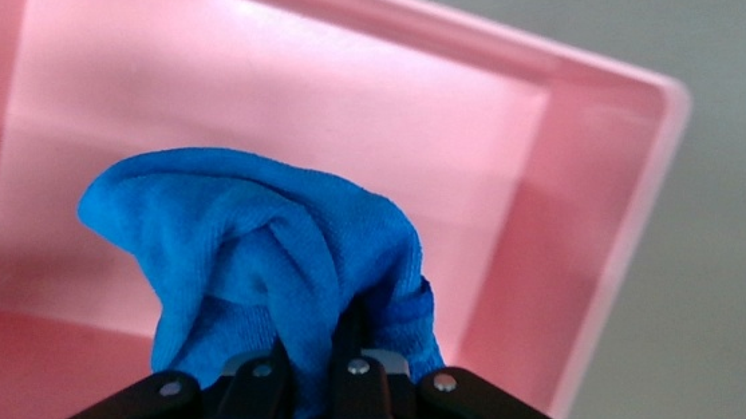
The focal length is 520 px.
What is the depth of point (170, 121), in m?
0.29
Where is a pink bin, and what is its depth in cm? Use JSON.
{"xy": [102, 30], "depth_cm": 27.7}
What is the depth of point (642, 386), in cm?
36.9
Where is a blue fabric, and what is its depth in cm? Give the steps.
Pixel: (253, 246)
Edges: (162, 311), (405, 217)
Size in pixels = √((405 - 162)² + (311 - 217)²) = 261 px
True size ≈ 7.5 cm
Distance = focal length · true size / size in pixels = 520 · 7.5 / 261 = 14.9 cm
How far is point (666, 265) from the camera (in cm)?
35.0
